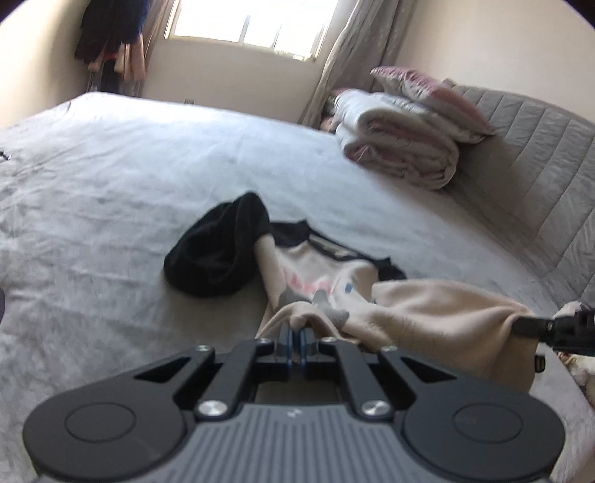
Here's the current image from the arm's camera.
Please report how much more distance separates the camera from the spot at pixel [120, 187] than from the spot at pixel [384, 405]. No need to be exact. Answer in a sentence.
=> The distance from the camera to the spot at pixel [120, 187] minus the distance to the spot at pixel [384, 405] comes out to 14 inches.
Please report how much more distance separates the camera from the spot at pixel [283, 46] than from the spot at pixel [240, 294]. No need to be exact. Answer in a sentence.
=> The distance from the camera to the spot at pixel [283, 46] minus the distance to the spot at pixel [240, 294] comes out to 64 inches.
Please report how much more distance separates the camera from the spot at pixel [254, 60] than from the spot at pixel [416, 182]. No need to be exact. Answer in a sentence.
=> The distance from the camera to the spot at pixel [254, 60] minus the distance to the spot at pixel [416, 182] comes out to 34 inches.
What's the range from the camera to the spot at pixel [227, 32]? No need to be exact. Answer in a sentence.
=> The range from the camera to the spot at pixel [227, 32] is 69 inches.
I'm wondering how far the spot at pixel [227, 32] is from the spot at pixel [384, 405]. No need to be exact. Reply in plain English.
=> Straight-line distance, the spot at pixel [384, 405] to the spot at pixel [227, 32]: 107 inches.
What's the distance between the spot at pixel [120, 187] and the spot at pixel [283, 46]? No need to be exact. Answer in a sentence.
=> As the crow flies, the spot at pixel [120, 187] to the spot at pixel [283, 46] is 93 inches.
